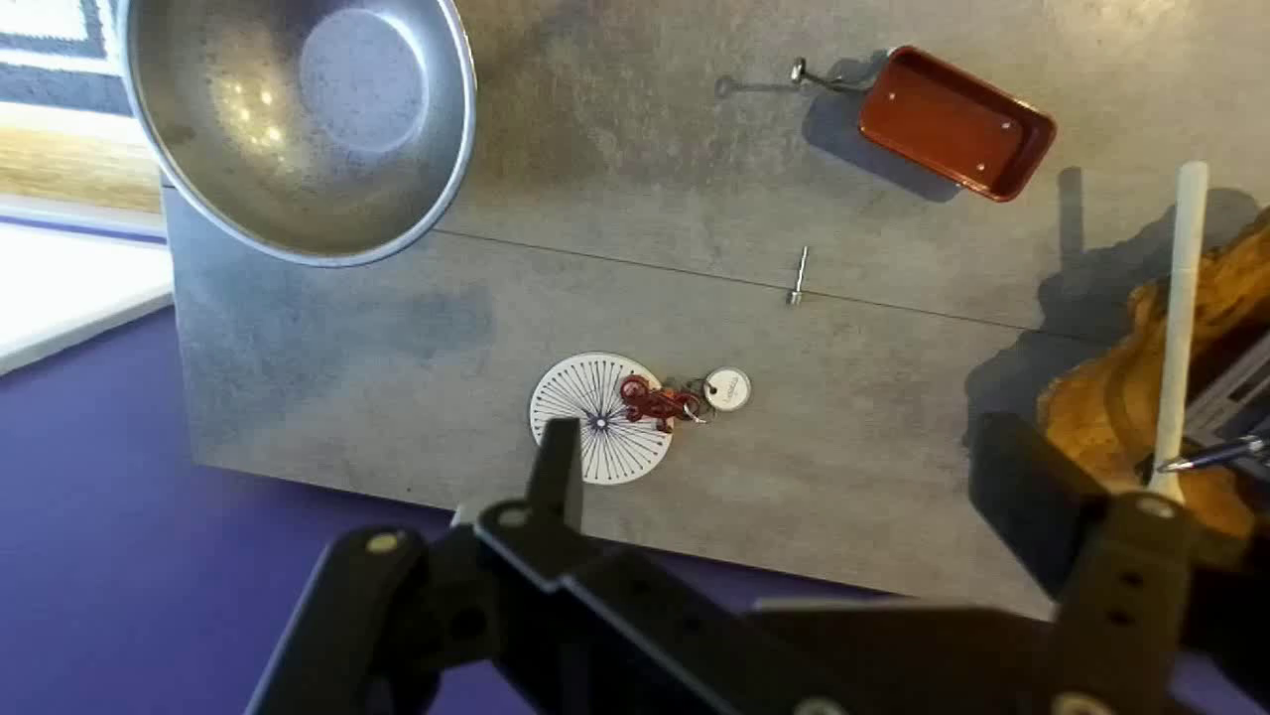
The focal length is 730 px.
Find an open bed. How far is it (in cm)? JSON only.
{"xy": [958, 124], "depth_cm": 40.8}
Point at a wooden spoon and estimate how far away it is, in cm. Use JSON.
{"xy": [1181, 317], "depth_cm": 38.3}
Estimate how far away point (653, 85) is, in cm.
44.0
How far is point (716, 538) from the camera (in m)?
0.560
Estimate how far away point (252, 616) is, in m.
0.481
